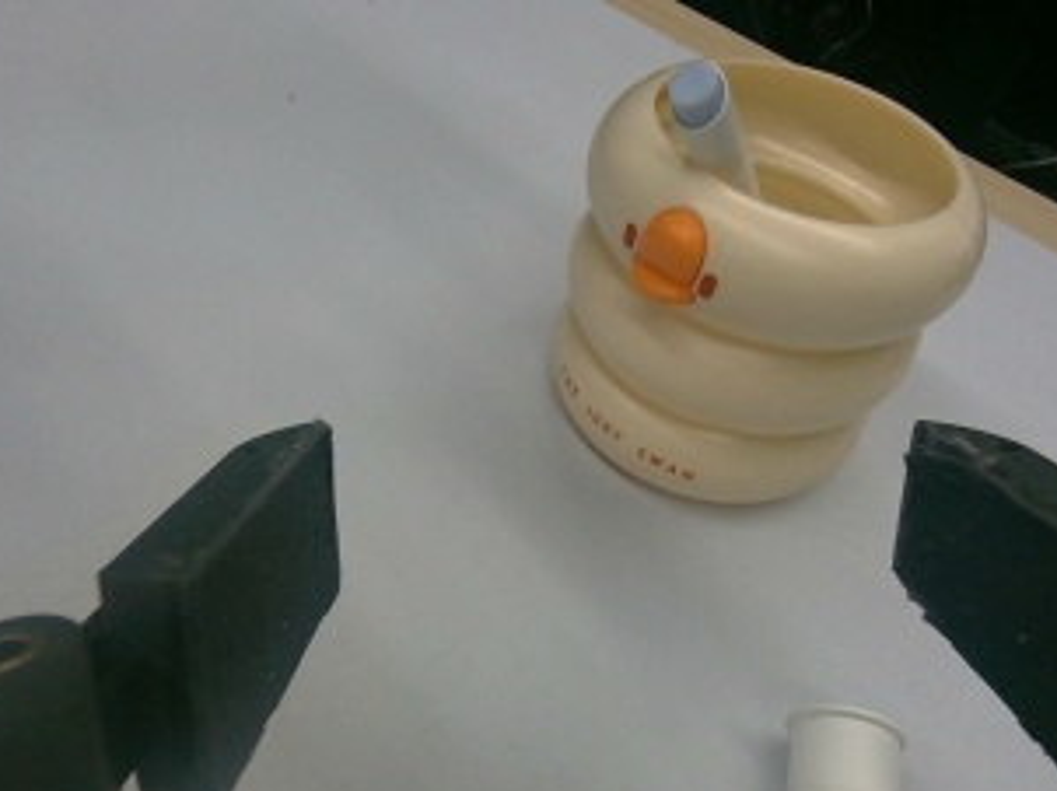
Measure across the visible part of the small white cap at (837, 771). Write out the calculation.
Physical size ≈ 2.3 cm
Edge pixels: (789, 771), (901, 771)
Size in pixels = 901 − 789 = 112 px
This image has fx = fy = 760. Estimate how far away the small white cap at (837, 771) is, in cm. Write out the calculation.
Distance = focal length × physical size / size in pixels = 760 × 2.3 / 112 = 15.6 cm
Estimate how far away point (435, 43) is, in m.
0.407
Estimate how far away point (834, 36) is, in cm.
158.0
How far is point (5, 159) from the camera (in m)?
0.291
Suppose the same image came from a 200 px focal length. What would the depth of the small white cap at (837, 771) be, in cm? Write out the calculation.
Distance = focal length × physical size / size in pixels = 200 × 2.3 / 112 = 4.1 cm
